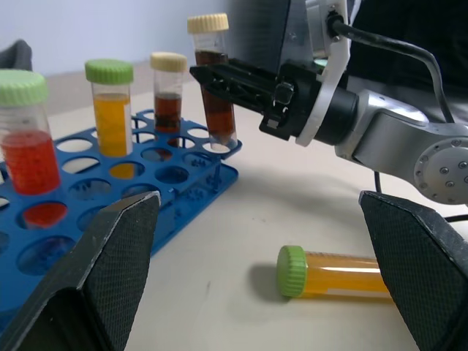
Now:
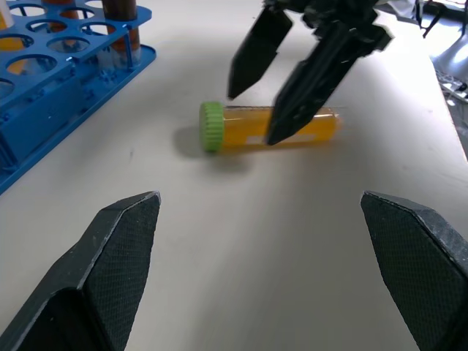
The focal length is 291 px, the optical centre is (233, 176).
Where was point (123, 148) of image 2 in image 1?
[203, 278]
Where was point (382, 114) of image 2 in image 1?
out of view
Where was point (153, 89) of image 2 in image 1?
[233, 213]
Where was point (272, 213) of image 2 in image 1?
out of view
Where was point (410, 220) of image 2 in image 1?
on the gripper
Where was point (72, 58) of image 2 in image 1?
[173, 189]
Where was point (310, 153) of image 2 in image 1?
[394, 311]
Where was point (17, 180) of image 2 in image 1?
hidden
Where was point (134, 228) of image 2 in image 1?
on the gripper
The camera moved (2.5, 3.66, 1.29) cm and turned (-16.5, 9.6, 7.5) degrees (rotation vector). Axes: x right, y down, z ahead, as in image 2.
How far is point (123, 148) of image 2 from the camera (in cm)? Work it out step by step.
Match in image 1: (203, 278)
Lens distortion: small
Without the rotation = (203, 278) rotated by (16.5, -9.6, -7.5) degrees = (163, 198)
Disparity in y = 198 − 148 = 50 px
Pixels from centre = 198 − 176 = 22 px
Depth = (focal length × move down − pixels from centre × move ahead) ÷ disparity = (291 × 3.66 − 22 × 1.29) ÷ 50 = (1065.06 − 28.38) ÷ 50 = 1036.68 ÷ 50 = 20.7 cm
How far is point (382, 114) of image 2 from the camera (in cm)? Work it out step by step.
Match in image 1: out of view, so can't triangulate
Depth ≈ 27.2 cm
